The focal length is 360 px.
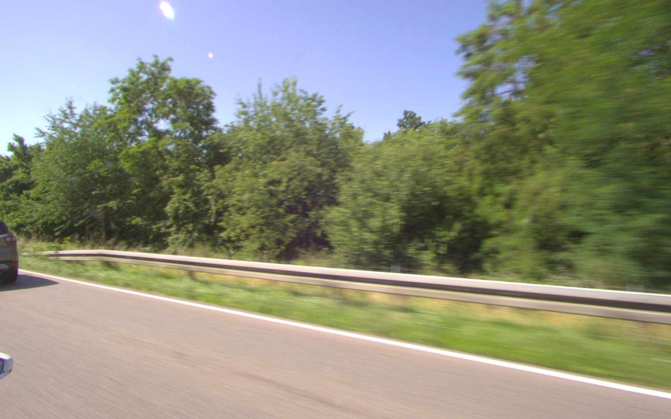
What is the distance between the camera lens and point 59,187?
21.1m

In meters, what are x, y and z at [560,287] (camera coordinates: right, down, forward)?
(7.34, 2.45, 11.78)

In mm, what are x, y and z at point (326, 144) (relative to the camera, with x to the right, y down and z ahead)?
(-492, -3454, 19773)

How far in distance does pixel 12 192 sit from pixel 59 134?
897 centimetres

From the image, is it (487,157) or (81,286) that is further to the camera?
(487,157)

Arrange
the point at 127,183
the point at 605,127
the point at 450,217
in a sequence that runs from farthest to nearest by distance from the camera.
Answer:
the point at 127,183 → the point at 450,217 → the point at 605,127

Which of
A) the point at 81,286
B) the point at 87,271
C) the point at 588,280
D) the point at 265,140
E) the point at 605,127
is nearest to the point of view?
the point at 605,127

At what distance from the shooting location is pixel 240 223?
17.2m

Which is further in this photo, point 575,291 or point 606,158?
point 575,291

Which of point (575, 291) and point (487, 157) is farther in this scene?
point (487, 157)

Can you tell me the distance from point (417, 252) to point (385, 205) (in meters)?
3.63

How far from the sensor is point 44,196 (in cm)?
2475

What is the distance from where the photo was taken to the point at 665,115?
697cm

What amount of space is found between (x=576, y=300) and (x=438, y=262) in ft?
15.6

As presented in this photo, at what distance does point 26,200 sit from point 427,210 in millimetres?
23592

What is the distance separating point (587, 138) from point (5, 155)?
35675mm

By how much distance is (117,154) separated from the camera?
23.3 meters

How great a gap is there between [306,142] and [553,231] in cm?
1269

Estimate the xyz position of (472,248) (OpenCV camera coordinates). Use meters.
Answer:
(6.44, 1.78, 16.91)

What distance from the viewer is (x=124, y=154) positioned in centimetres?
2089

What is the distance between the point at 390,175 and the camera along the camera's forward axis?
15343 millimetres

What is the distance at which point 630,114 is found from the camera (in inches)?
283

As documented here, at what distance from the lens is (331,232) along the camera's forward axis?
15.2 metres
